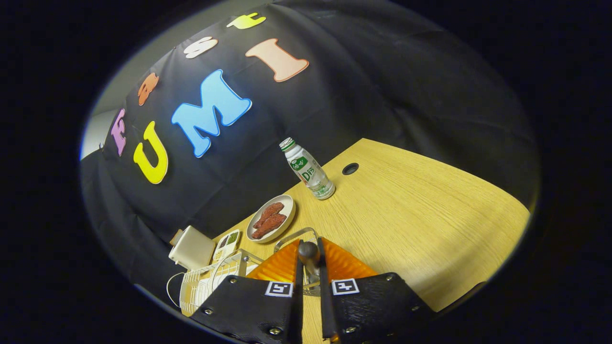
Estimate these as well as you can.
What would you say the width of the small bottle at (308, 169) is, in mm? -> That'd be about 63 millimeters.
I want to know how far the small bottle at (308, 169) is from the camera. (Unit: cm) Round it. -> 38 centimeters or so.
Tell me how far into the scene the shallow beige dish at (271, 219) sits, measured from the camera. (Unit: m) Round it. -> The camera is 0.45 meters from the shallow beige dish at (271, 219).
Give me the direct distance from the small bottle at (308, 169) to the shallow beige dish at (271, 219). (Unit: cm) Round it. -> Around 21 centimeters.
